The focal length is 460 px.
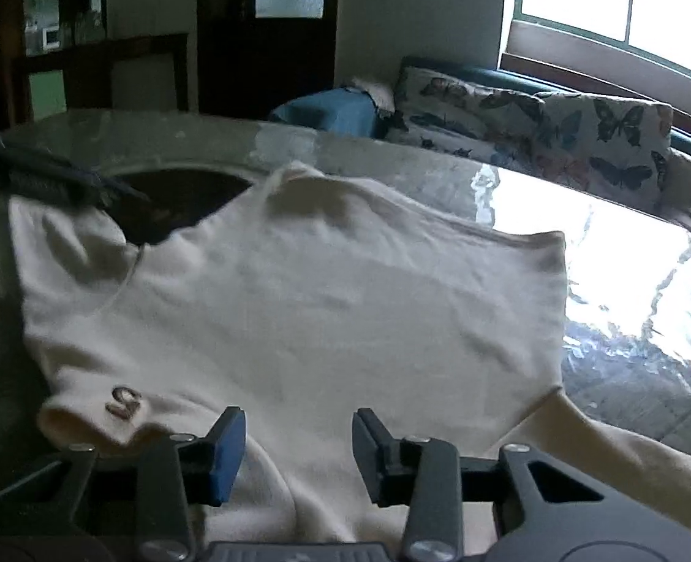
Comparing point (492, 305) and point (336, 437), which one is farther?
point (492, 305)

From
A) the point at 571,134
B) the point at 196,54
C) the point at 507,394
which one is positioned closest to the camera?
the point at 507,394

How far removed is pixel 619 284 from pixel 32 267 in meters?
0.478

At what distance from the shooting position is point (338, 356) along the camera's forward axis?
0.761 feet

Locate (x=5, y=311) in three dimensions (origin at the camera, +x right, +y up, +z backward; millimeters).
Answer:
(-225, -18, -241)

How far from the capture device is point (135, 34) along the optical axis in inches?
93.52

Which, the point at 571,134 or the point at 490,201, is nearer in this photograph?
the point at 490,201

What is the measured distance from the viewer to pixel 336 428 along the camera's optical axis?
191mm

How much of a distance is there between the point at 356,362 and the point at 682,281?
0.370 meters

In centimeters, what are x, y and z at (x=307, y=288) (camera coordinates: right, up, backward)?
(-2.4, -0.5, -28.3)

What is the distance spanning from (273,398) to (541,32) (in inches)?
103.72

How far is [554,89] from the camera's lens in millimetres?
1660

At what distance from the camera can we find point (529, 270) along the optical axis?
1.083 ft

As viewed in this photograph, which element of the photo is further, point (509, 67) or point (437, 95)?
point (509, 67)

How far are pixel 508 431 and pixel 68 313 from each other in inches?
9.87

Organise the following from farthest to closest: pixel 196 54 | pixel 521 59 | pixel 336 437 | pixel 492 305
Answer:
pixel 196 54 > pixel 521 59 > pixel 492 305 > pixel 336 437

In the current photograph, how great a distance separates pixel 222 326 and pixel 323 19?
7.204ft

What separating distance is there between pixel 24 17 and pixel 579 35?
474.9 centimetres

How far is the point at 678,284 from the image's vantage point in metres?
0.364

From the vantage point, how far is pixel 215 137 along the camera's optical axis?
586 mm

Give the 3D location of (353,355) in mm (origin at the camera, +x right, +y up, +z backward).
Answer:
(5, -39, -234)

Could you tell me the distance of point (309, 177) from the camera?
40.5cm

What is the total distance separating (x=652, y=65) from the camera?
188.6 centimetres
